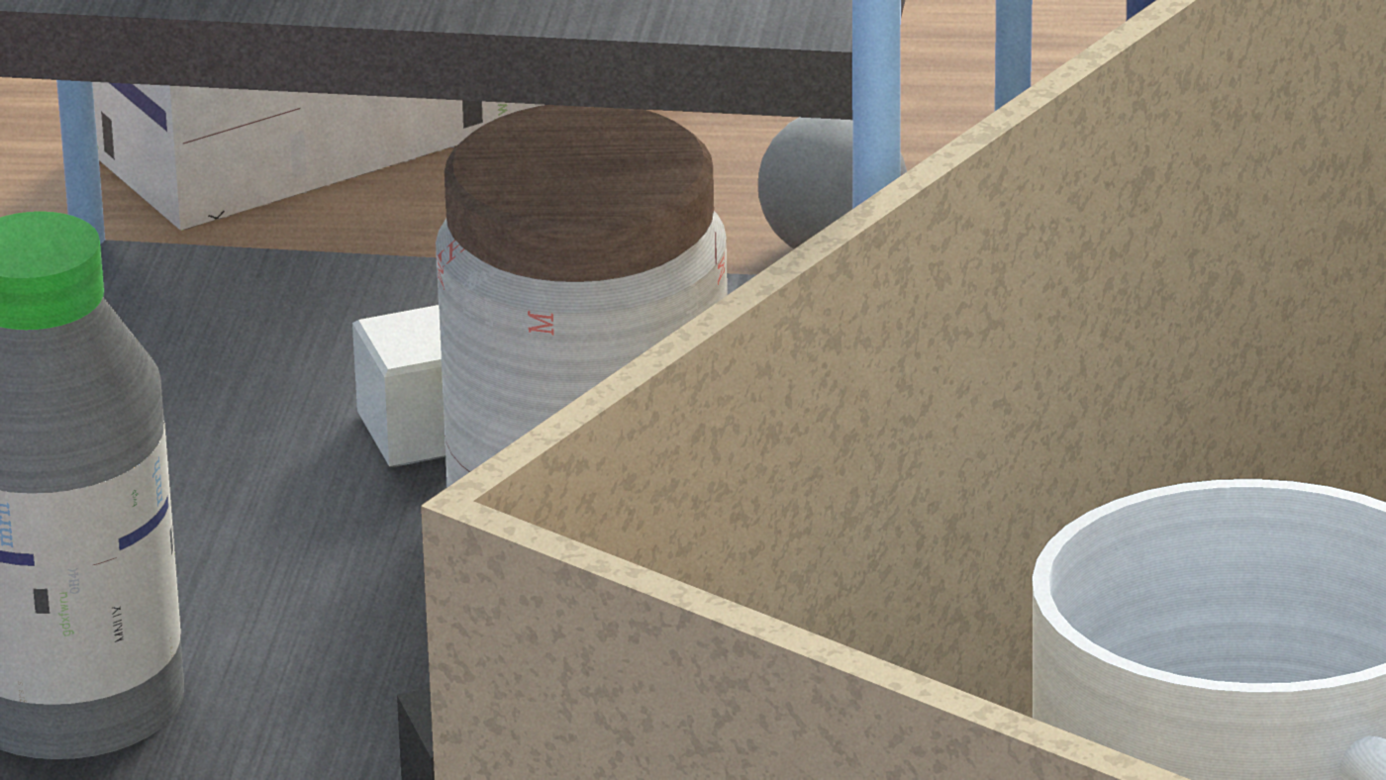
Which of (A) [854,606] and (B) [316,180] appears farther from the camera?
(B) [316,180]

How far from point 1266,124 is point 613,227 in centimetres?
14.2

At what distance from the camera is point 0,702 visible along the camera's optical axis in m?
1.269

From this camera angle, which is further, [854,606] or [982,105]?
[982,105]

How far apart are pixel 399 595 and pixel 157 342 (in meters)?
0.138

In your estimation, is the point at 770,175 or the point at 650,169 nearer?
the point at 650,169

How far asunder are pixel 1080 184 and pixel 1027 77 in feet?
0.976

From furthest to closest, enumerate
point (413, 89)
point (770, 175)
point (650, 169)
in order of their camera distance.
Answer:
point (770, 175), point (650, 169), point (413, 89)

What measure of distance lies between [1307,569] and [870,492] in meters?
0.086

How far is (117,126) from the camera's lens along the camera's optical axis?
1529 millimetres

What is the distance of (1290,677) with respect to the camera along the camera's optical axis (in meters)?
1.081

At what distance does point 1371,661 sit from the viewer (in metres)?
1.070

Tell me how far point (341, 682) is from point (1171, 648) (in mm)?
280

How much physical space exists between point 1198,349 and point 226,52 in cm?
22.4

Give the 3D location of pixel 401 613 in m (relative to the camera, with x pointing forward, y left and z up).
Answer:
(1.322, 0.069, -0.052)

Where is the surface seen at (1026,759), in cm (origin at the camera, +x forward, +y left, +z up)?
(91.1, -5.4, -6.0)

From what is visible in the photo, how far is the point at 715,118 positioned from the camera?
156.4 centimetres

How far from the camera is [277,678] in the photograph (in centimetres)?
129.9

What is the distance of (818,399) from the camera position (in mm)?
1061

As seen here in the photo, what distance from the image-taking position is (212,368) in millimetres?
1421

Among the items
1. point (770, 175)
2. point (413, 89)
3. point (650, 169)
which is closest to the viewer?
point (413, 89)

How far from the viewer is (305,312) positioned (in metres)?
1.445

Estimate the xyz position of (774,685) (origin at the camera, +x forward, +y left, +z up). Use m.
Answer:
(0.940, -0.014, -0.049)
